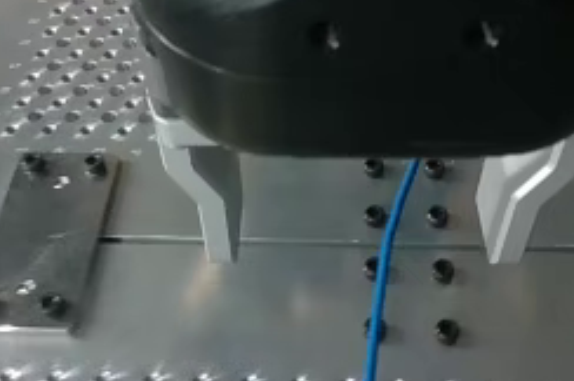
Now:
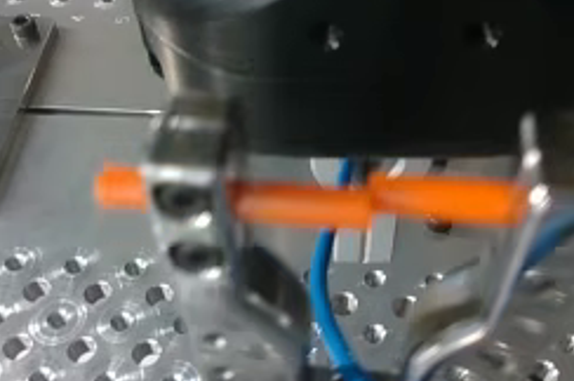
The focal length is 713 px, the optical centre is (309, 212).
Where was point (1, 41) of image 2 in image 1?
[75, 176]
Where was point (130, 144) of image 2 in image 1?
[188, 268]
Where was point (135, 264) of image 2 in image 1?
[200, 380]
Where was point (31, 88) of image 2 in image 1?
[104, 219]
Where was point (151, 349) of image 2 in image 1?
out of view
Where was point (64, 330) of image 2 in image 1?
out of view
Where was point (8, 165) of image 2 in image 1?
[89, 291]
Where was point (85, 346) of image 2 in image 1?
out of view
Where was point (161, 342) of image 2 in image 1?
out of view
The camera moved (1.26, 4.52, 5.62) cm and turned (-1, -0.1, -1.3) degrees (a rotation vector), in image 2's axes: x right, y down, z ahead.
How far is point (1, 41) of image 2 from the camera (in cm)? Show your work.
Match in image 1: (75, 176)
Lens distortion: small
Without the rotation = (75, 176) rotated by (1, 0.1, 1.3) degrees = (77, 158)
Parallax in y = 158 - 41 = 117 px
Pixels from centre = 158 - 212 = -54 px
Depth = (focal length × move down - pixels from centre × move ahead) / parallax = (713 × 4.52 - (-54) × 5.62) / 117 = (3222.76 - (-303.48)) / 117 = 3526.24 / 117 = 30.1 cm
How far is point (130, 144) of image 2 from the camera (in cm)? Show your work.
Match in image 1: (188, 268)
Lens distortion: small
Without the rotation = (188, 268) rotated by (1, 0.1, 1.3) degrees = (188, 253)
Parallax in y = 253 - 144 = 109 px
Pixels from centre = 253 - 212 = 41 px
Depth = (focal length × move down - pixels from centre × move ahead) / parallax = (713 × 4.52 - 41 × 5.62) / 109 = (3222.76 - 230.42) / 109 = 2992.34 / 109 = 27.5 cm
